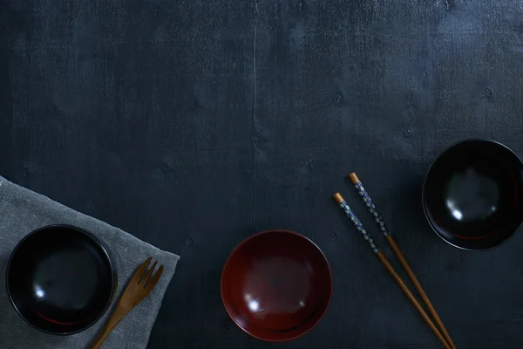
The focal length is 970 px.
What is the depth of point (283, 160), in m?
1.061
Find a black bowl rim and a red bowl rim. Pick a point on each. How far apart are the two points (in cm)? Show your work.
Black bowl rim: pixel (105, 254), depth ≈ 100.8 cm
Red bowl rim: pixel (271, 232), depth ≈ 102.0 cm
Offset across the image ≈ 17.5 cm
Depth offset = 102.0 - 100.8 = 1.2 cm
Distance = sqrt(offset across the image^2 + depth offset^2) = sqrt(17.5^2 + 1.2^2) = 17.5 cm
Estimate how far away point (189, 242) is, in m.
1.061
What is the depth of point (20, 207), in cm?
105.0
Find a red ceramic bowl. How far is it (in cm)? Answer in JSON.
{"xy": [276, 285], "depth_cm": 104.6}
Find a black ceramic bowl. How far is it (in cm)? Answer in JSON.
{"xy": [60, 279], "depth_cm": 101.9}
